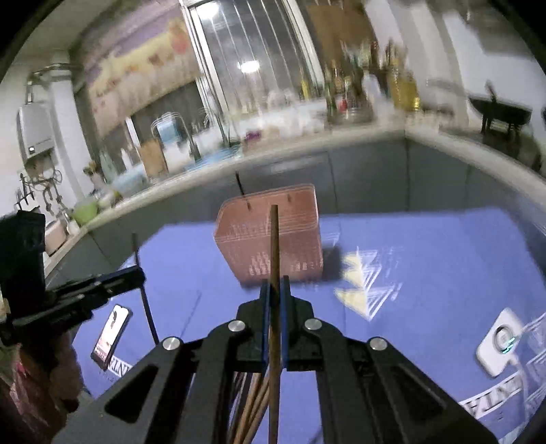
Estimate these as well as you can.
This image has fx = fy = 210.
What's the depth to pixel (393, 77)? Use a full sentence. The range from the camera to pixel (393, 77) is 70.8 cm.
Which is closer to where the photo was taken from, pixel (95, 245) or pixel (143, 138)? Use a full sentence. Between pixel (95, 245) and pixel (143, 138), the one closer to the camera is pixel (95, 245).
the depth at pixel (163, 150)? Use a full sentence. From the viewpoint of this photo, pixel (163, 150) is 124.8 cm away.
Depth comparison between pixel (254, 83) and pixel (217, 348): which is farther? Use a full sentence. Of the pair pixel (254, 83) and pixel (217, 348), the one farther out is pixel (254, 83).
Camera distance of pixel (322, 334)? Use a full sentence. The z-distance from the camera to pixel (322, 334) is 6.5 cm.
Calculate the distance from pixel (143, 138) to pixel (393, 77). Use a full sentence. The straight-line distance between pixel (143, 138) and pixel (393, 77) is 171.1 cm.
